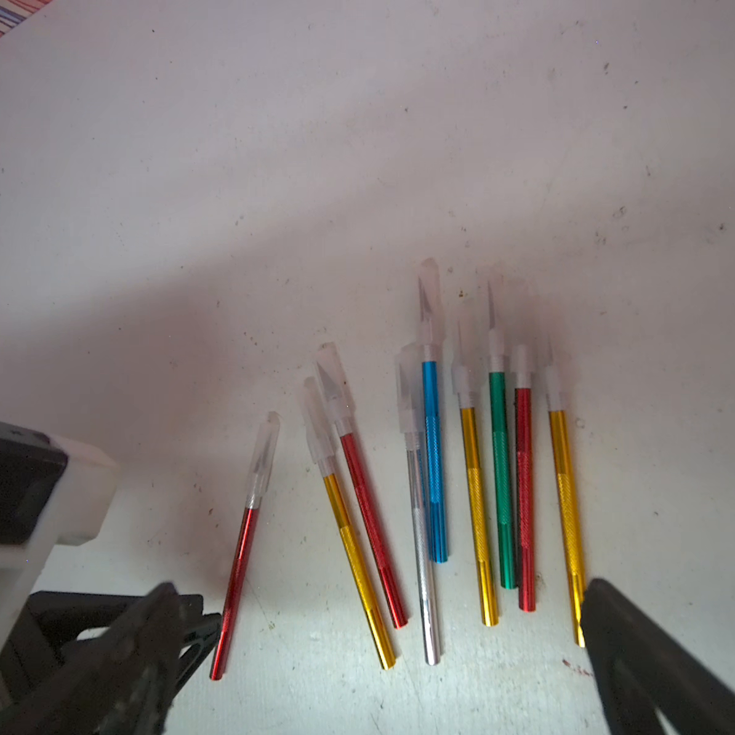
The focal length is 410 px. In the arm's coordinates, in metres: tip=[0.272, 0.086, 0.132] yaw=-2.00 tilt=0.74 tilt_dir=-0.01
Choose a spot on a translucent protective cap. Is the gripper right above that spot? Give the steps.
Translucent protective cap: at (267, 434)
Spot straight below the gripper: (470, 527)
Gap right in the picture ≈ -0.126 m
Gap up in the picture ≈ 0.043 m
Picture right, in the arm's axes = (cos(yaw), sin(yaw)) = (cos(-2.00), sin(-2.00)) = (-0.416, -0.909)
Picture up, in the arm's axes = (-sin(yaw), cos(yaw)) = (0.909, -0.416)
Move = gap right × picture right + gap up × picture up = -0.126 × (-0.416, -0.909) + 0.043 × (0.909, -0.416) = (0.092, 0.097) m
Goal = tip + move = (0.272, 0.086) + (0.092, 0.097) = (0.364, 0.183) m
Distance to move = √(0.092² + 0.097²) = 0.134 m
Lined up (within 0.02 m)? 0.134 ≥ 0.02, so no
